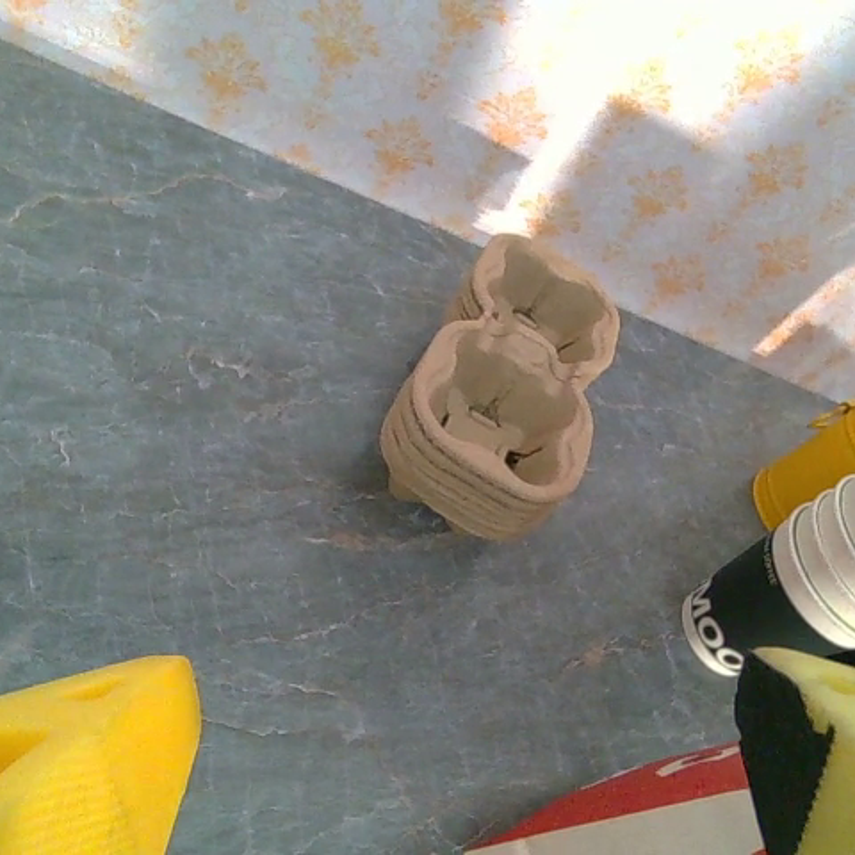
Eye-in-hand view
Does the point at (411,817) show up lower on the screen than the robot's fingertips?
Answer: Yes.
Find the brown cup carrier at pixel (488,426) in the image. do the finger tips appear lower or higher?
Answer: In the image, the finger tips appear lower than the brown cup carrier at pixel (488,426).
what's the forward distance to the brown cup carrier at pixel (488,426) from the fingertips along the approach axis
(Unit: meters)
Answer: The brown cup carrier at pixel (488,426): 0.316 m.
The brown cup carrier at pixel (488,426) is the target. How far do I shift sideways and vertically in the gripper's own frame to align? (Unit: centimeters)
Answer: Shift 1.5 cm right and 11.3 cm down.
